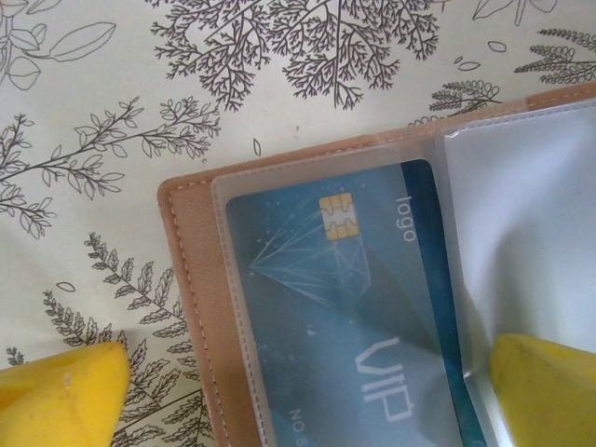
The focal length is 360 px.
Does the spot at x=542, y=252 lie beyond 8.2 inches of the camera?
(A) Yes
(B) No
B
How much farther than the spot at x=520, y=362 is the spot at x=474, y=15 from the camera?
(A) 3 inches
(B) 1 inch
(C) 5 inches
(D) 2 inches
B
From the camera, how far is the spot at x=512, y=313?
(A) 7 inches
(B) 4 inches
B
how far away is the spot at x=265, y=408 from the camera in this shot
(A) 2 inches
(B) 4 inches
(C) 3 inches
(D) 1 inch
B
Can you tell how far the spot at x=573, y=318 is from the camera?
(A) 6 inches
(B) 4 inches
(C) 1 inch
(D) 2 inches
B
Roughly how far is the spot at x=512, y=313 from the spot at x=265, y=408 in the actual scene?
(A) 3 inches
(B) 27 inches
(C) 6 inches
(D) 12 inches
A
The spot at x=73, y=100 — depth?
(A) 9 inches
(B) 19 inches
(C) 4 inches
C
